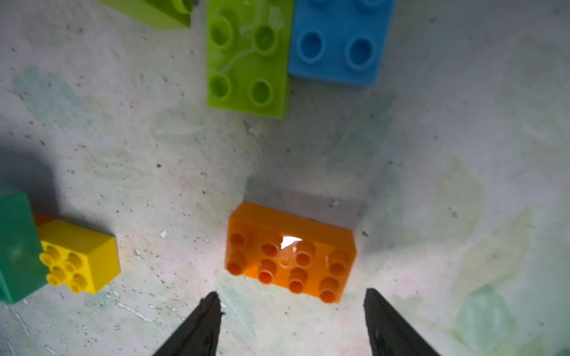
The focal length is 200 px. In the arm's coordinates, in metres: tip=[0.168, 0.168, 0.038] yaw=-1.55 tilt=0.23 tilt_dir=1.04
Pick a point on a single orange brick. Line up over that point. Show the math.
Single orange brick: at (289, 262)
Where the gripper would land: (291, 286)
Offset right in the image ≈ -0.002 m
Offset up in the image ≈ 0.012 m
Image right, in the arm's axes = (cos(yaw), sin(yaw)) = (cos(-1.55), sin(-1.55)) = (0.021, -1.000)
Image up, in the arm's axes = (-sin(yaw), cos(yaw)) = (1.000, 0.021)
Move = offset right × image right + offset up × image up = -0.002 × (0.021, -1.000) + 0.012 × (1.000, 0.021) = (0.012, 0.002) m
Target = tip + move = (0.168, 0.168) + (0.012, 0.002) = (0.180, 0.170) m
Distance to move = √(0.012² + 0.002²) = 0.012 m
Lined up before moving (within 0.02 m)? 0.012 < 0.02, so yes
